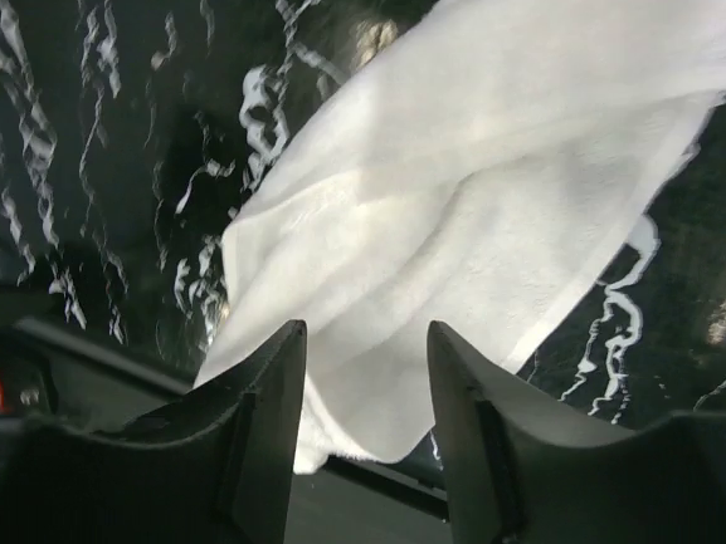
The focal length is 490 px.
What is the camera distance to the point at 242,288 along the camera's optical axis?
0.268 m

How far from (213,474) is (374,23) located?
187 millimetres

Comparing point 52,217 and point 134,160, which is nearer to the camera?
point 134,160

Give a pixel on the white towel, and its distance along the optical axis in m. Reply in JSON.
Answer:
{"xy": [492, 202], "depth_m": 0.207}

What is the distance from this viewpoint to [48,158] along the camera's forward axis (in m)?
0.301

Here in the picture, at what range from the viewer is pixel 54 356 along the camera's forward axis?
39.0cm

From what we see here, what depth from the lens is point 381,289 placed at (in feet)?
0.716

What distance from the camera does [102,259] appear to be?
1.055ft

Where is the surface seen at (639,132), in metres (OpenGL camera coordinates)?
(0.104, 0.053, -0.182)

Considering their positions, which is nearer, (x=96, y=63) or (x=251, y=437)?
(x=251, y=437)

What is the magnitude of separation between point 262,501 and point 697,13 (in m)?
0.192

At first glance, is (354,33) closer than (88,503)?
No

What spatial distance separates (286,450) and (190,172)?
0.622 ft

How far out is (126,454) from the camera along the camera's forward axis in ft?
0.144

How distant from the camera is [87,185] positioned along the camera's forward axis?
0.978 ft

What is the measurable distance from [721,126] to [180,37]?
0.232m

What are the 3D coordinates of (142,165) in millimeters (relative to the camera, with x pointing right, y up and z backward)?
(-123, 60, -276)

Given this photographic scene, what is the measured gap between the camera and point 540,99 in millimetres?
170
